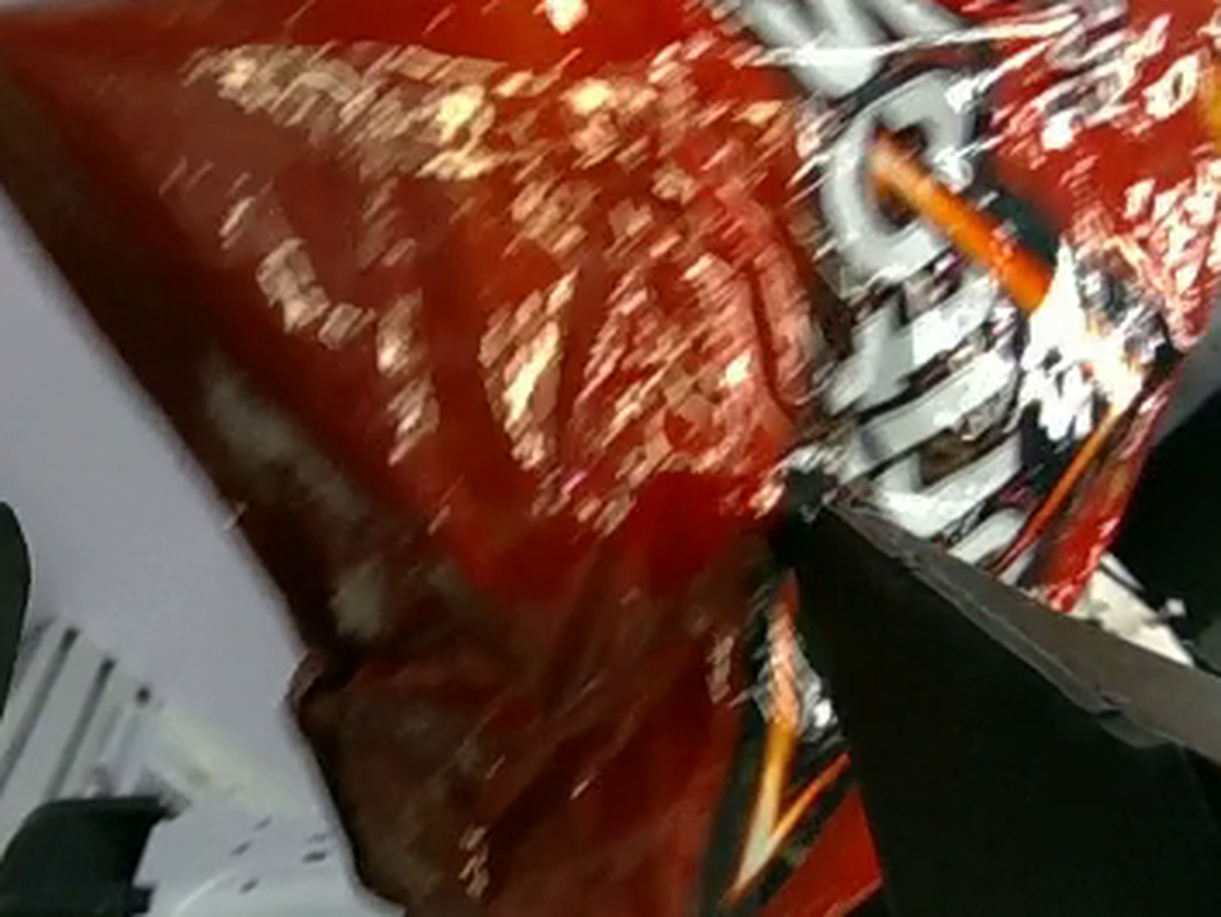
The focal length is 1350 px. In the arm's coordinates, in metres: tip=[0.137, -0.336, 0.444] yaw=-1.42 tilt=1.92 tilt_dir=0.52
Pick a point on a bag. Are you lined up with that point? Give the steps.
Bag: pixel (831, 136)
Spot straight below the gripper: (424, 550)
Offset right in the image ≈ -0.001 m
Offset up in the image ≈ 0.009 m
Image right, in the arm's axes = (cos(yaw), sin(yaw)) = (cos(-1.42), sin(-1.42)) = (0.150, -0.989)
Image up, in the arm's axes = (-sin(yaw), cos(yaw)) = (0.989, 0.150)
Move = offset right × image right + offset up × image up = -0.001 × (0.150, -0.989) + 0.009 × (0.989, 0.150) = (0.009, 0.002) m
Goal = tip + move = (0.137, -0.336) + (0.009, 0.002) = (0.146, -0.334) m
Distance to move = √(0.009² + 0.002²) = 0.009 m
Lined up (within 0.02 m)? 0.009 < 0.02, so yes
